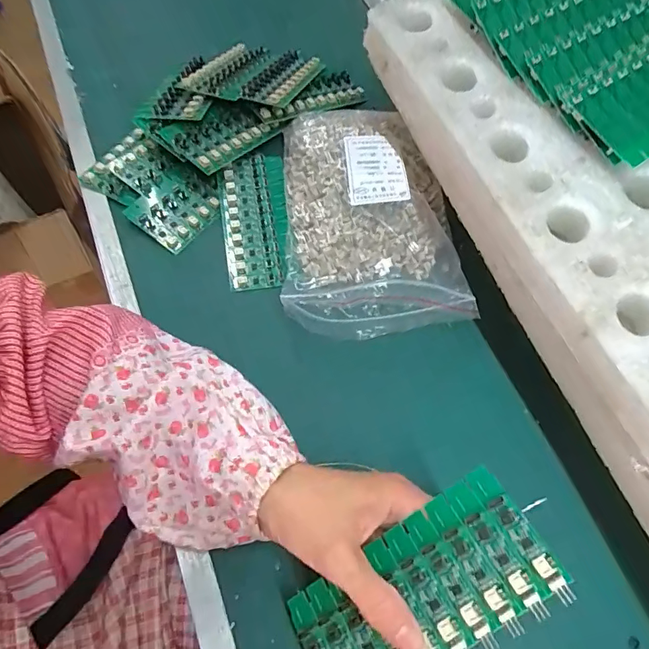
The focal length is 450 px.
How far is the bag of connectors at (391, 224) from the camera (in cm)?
39.8
